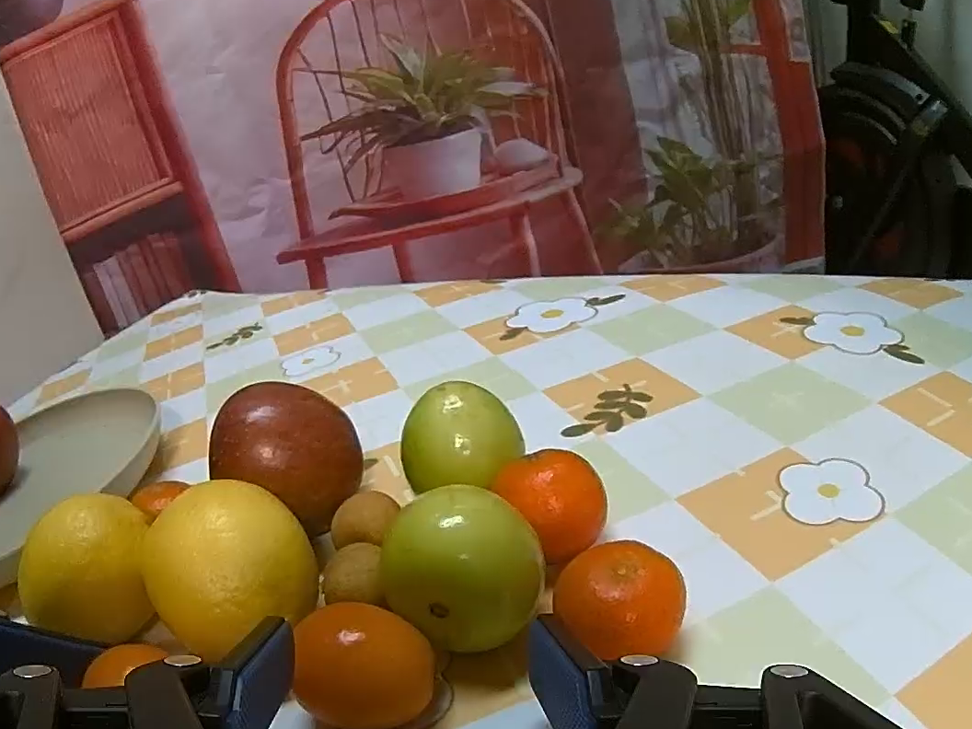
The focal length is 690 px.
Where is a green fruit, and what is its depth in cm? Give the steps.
Position in the image: (458, 557)
Endpoints: (417, 627), (512, 507)
Size in pixels = √((512 − 417)² + (627 − 507)²) = 153 px
Actual size ≈ 4.3 cm
Distance = focal length × actual size / size in pixels = 690 × 4.3 / 153 = 19.4 cm
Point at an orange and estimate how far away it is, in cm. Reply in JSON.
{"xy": [361, 665], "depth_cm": 17.4}
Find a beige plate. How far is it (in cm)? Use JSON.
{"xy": [96, 441], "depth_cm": 40.6}
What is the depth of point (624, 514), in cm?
23.7
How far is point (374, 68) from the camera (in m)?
0.820
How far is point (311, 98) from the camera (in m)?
0.823
